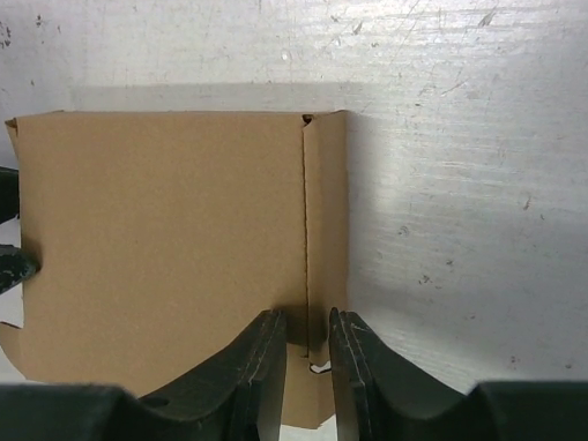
point (265, 194)/point (156, 309) farther from lens: Point (156, 309).
farther from lens, point (431, 126) or point (185, 353): Point (185, 353).
point (24, 143)/point (225, 195) farther from lens: Point (24, 143).
viewer distance to point (157, 240): 6 in.
est. distance point (265, 194) to point (185, 353): 3 in.
distance point (24, 143) to point (157, 240): 3 in.
